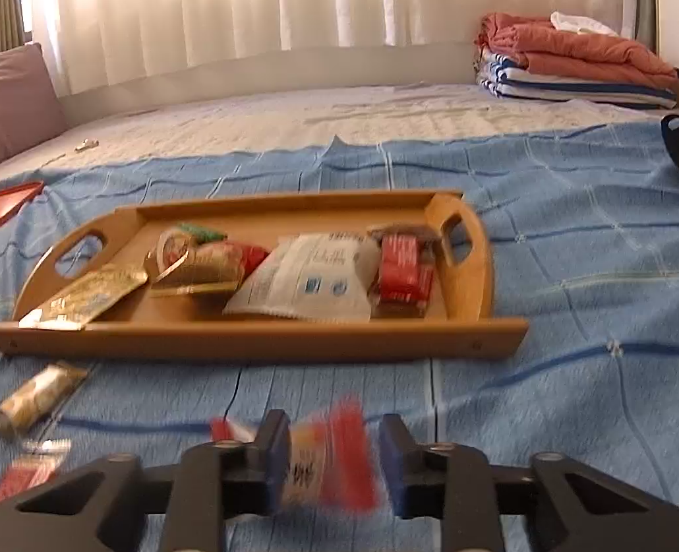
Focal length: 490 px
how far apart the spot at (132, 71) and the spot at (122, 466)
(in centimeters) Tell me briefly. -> The spot at (132, 71) and the spot at (122, 466) are 183.5 cm apart.
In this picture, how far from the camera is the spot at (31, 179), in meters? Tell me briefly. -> The z-distance from the camera to the spot at (31, 179) is 0.818 m.
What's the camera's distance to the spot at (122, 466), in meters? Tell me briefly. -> The camera is separated from the spot at (122, 466) by 0.079 m.
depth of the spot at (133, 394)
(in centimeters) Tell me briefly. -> Measured from the camera, the spot at (133, 394) is 26.8 cm away.
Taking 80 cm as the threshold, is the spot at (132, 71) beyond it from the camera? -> Yes.
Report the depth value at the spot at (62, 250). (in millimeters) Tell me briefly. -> Looking through the camera, the spot at (62, 250) is about 394 mm away.
